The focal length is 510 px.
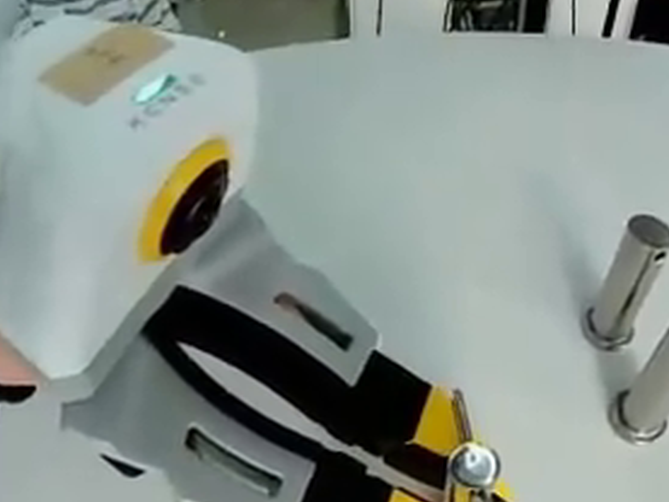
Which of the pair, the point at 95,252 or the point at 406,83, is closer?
the point at 95,252

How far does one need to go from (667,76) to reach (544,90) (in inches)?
6.27

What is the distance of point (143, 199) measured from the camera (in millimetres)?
81

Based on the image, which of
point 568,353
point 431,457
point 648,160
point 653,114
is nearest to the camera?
point 431,457

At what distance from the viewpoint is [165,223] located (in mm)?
90

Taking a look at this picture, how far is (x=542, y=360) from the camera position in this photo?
203mm

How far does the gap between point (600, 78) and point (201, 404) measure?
1.401ft

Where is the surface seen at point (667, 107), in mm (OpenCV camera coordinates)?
(275, -132, 357)

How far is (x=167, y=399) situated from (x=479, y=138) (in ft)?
0.903

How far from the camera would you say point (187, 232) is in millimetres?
99

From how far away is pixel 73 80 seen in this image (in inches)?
3.03

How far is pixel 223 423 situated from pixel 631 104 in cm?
39.5

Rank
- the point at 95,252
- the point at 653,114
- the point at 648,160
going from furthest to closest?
the point at 653,114, the point at 648,160, the point at 95,252

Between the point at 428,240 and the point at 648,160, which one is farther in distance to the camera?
the point at 648,160

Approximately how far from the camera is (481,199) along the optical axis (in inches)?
11.20

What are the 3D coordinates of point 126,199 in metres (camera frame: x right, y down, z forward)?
(-0.034, -0.009, 0.078)

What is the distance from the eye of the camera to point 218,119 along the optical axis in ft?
0.292

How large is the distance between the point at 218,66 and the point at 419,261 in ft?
0.595

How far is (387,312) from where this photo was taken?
0.233 meters

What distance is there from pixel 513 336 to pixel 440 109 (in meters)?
0.204

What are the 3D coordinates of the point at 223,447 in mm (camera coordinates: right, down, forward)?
(-30, 48, 119)

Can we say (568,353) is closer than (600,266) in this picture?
Yes

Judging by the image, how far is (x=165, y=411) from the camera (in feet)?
0.385
